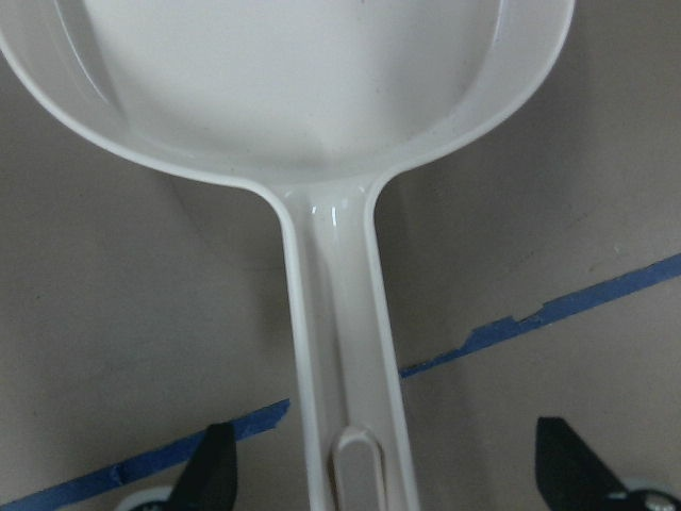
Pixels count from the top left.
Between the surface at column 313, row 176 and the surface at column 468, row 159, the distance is 0.074 m.
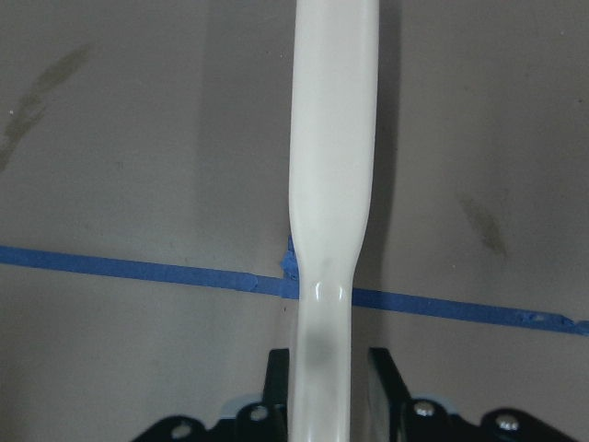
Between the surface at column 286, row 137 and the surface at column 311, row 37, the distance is 0.058 m.
